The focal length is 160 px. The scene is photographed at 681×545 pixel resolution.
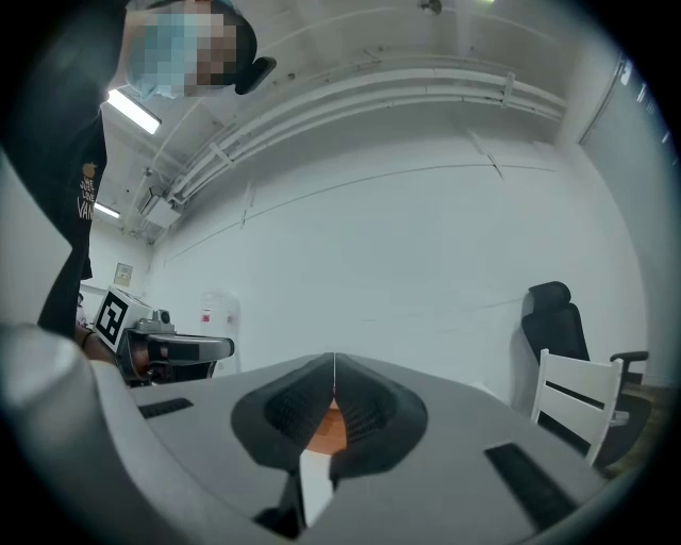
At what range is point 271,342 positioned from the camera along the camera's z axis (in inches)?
41.74

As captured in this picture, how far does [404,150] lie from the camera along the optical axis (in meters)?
1.134

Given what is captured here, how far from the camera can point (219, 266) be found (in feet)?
4.873

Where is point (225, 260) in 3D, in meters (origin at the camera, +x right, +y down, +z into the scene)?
(-1.203, -0.119, 1.474)

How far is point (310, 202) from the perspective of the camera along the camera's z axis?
4.202 ft

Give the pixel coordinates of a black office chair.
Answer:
(554, 318)

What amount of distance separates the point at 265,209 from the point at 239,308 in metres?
0.973

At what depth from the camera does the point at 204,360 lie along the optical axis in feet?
0.465

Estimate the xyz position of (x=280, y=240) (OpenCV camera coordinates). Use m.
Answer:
(-0.494, -0.262, 1.275)

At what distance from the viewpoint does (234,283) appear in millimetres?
1337

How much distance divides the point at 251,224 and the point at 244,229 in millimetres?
108

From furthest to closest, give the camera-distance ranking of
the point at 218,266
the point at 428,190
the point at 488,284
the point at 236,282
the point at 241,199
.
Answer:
the point at 241,199, the point at 218,266, the point at 236,282, the point at 428,190, the point at 488,284

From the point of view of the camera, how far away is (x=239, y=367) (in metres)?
1.099

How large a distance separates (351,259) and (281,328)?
2.252ft

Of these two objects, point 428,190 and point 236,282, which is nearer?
point 428,190

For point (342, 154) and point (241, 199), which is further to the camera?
point (241, 199)

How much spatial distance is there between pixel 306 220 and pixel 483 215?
1278mm

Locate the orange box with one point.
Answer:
(332, 426)

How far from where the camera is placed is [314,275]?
108.4cm
